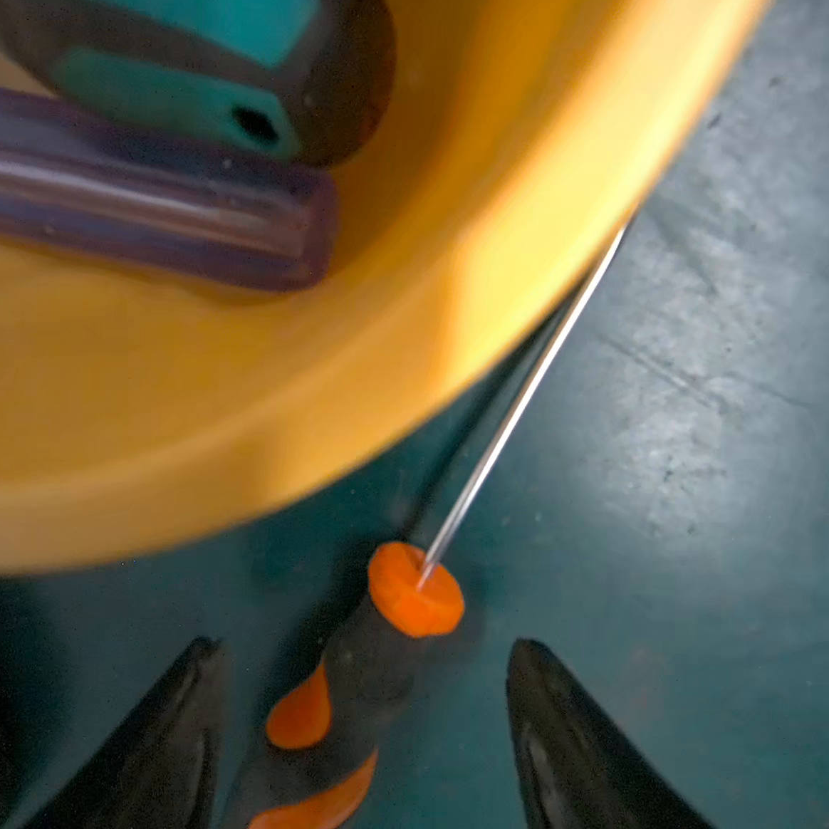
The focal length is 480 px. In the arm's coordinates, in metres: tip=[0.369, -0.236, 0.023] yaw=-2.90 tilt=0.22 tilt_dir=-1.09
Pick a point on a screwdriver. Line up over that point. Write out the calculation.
Screwdriver: pixel (360, 684)
Spot straight below the gripper: (374, 668)
Gap right in the image ≈ -0.002 m
Gap up in the image ≈ 0.003 m
Image right, in the arm's axes = (cos(yaw), sin(yaw)) = (cos(-2.90), sin(-2.90)) = (-0.971, -0.239)
Image up, in the arm's axes = (-sin(yaw), cos(yaw)) = (0.239, -0.971)
Move = gap right × image right + gap up × image up = -0.002 × (-0.971, -0.239) + 0.003 × (0.239, -0.971) = (0.003, -0.002) m
New position = tip + move = (0.369, -0.236) + (0.003, -0.002) = (0.372, -0.238) m
Length of the move = √(0.003² + (-0.002)²) = 0.004 m
Lined up before the move (within 0.02 m)? 0.004 < 0.02, so yes
